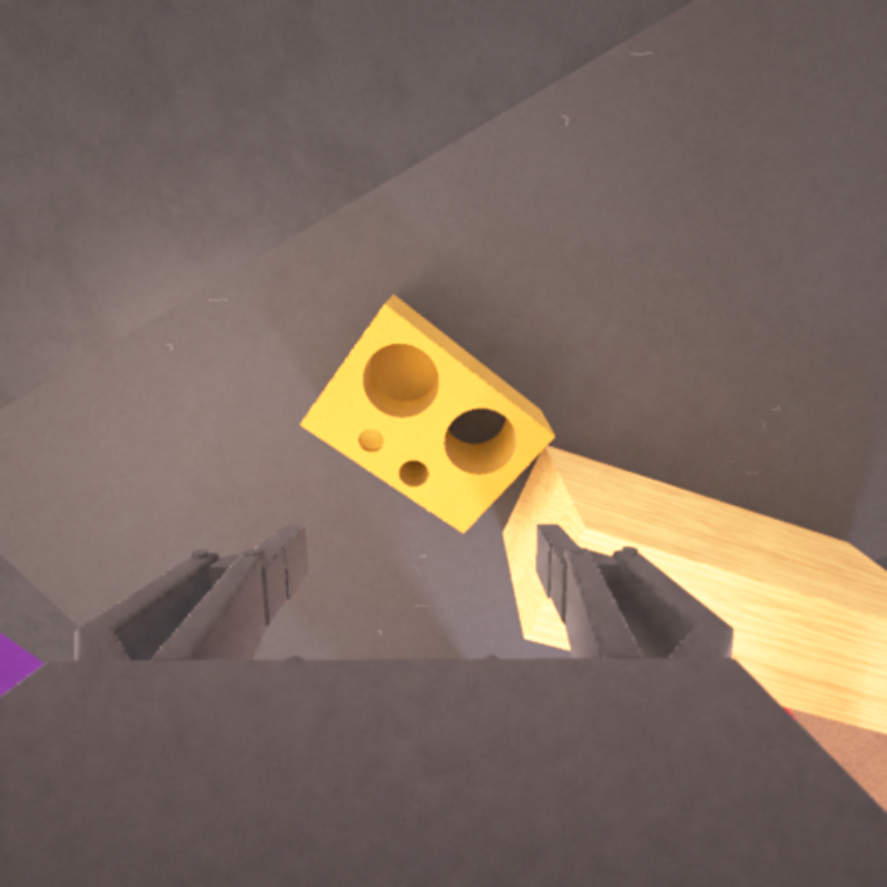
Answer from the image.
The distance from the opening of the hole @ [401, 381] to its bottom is 31 millimeters.
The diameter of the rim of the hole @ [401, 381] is 43 millimeters.
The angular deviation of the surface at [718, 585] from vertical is 90°.
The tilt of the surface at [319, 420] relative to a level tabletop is 0°.
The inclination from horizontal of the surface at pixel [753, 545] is 90°.
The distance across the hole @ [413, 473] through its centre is 18 millimeters.
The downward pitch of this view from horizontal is 67°.
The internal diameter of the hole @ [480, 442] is 43 millimeters.
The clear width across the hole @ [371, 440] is 15 millimeters.
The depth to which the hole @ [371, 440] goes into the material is 5 millimeters.
